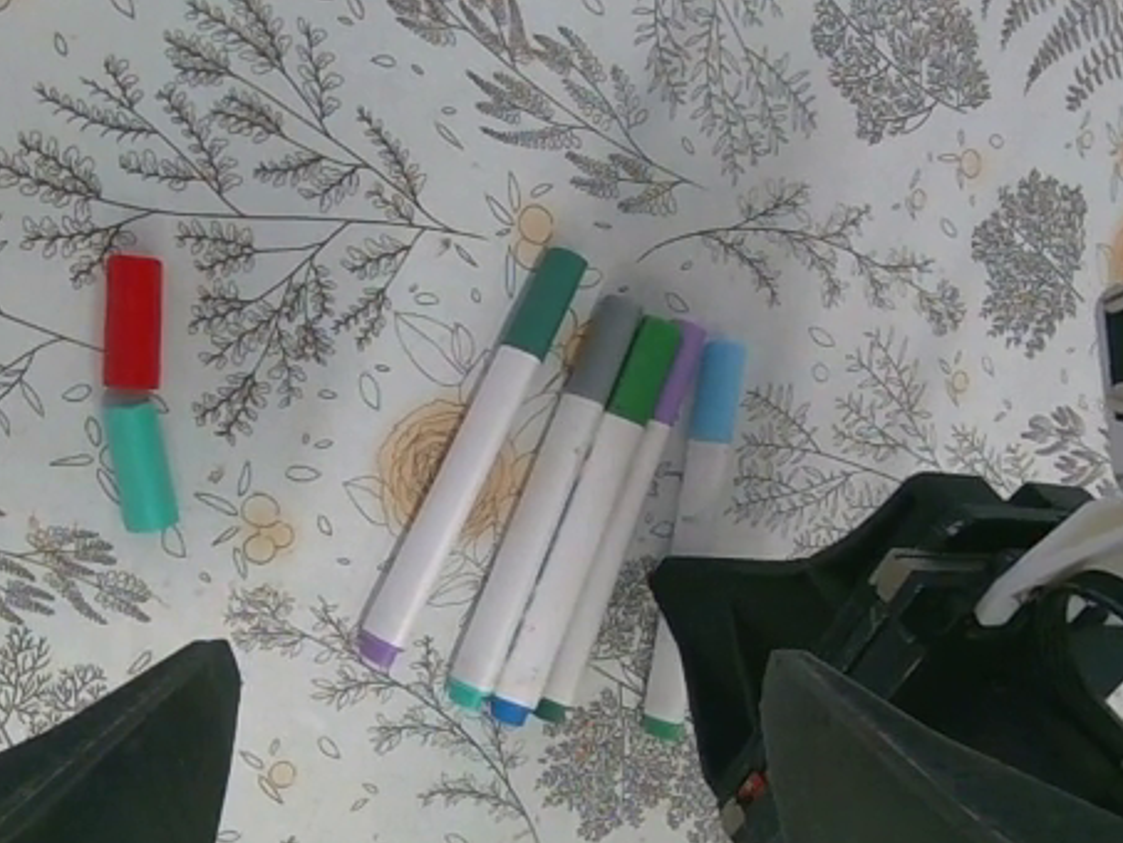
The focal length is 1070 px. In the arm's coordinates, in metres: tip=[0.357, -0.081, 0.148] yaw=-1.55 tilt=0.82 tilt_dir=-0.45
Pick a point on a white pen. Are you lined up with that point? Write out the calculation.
White pen: pixel (556, 467)
Going straight down, the gripper lands at: (268, 525)
Offset right in the image ~ 0.077 m
Offset up in the image ~ 0.013 m
Image right, in the arm's axes = (cos(yaw), sin(yaw)) = (cos(-1.55), sin(-1.55)) = (0.021, -1.000)
Image up, in the arm's axes = (-sin(yaw), cos(yaw)) = (1.000, 0.021)
Move = offset right * image right + offset up * image up = 0.077 * (0.021, -1.000) + 0.013 * (1.000, 0.021) = (0.015, -0.077) m
Goal = tip + move = (0.357, -0.081) + (0.015, -0.077) = (0.372, -0.158) m
Length of the move = sqrt(0.015**2 + (-0.077)**2) = 0.078 m
Lined up (within 0.02 m)? 0.078 >= 0.02, so no
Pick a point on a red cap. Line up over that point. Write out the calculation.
Red cap: pixel (132, 273)
Going straight down, the gripper lands at: (268, 525)
Offset right in the image ~ -0.032 m
Offset up in the image ~ 0.062 m
Image right, in the arm's axes = (cos(yaw), sin(yaw)) = (cos(-1.55), sin(-1.55)) = (0.021, -1.000)
Image up, in the arm's axes = (-sin(yaw), cos(yaw)) = (1.000, 0.021)
Move = offset right * image right + offset up * image up = -0.032 * (0.021, -1.000) + 0.062 * (1.000, 0.021) = (0.061, 0.033) m
Goal = tip + move = (0.357, -0.081) + (0.061, 0.033) = (0.418, -0.048) m
Length of the move = sqrt(0.061**2 + 0.033**2) = 0.069 m
Lined up before moving (within 0.02 m)? 0.069 >= 0.02, so no
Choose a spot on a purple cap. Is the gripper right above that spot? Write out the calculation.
Purple cap: pixel (695, 335)
Going straight down, the gripper lands at: (268, 525)
Offset right in the image ~ 0.122 m
Offset up in the image ~ 0.049 m
Image right, in the arm's axes = (cos(yaw), sin(yaw)) = (cos(-1.55), sin(-1.55)) = (0.021, -1.000)
Image up, in the arm's axes = (-sin(yaw), cos(yaw)) = (1.000, 0.021)
Move = offset right * image right + offset up * image up = 0.122 * (0.021, -1.000) + 0.049 * (1.000, 0.021) = (0.052, -0.121) m
Goal = tip + move = (0.357, -0.081) + (0.052, -0.121) = (0.409, -0.202) m
Length of the move = sqrt(0.052**2 + (-0.121)**2) = 0.132 m
Lined up (within 0.02 m)? 0.132 >= 0.02, so no
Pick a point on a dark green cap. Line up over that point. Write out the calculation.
Dark green cap: pixel (556, 281)
Going straight down, the gripper lands at: (268, 525)
Offset right in the image ~ 0.077 m
Offset up in the image ~ 0.063 m
Image right, in the arm's axes = (cos(yaw), sin(yaw)) = (cos(-1.55), sin(-1.55)) = (0.021, -1.000)
Image up, in the arm's axes = (-sin(yaw), cos(yaw)) = (1.000, 0.021)
Move = offset right * image right + offset up * image up = 0.077 * (0.021, -1.000) + 0.063 * (1.000, 0.021) = (0.065, -0.076) m
Goal = tip + move = (0.357, -0.081) + (0.065, -0.076) = (0.422, -0.157) m
Length of the move = sqrt(0.065**2 + (-0.076)**2) = 0.100 m
Lined up before moving (within 0.02 m)? 0.100 >= 0.02, so no
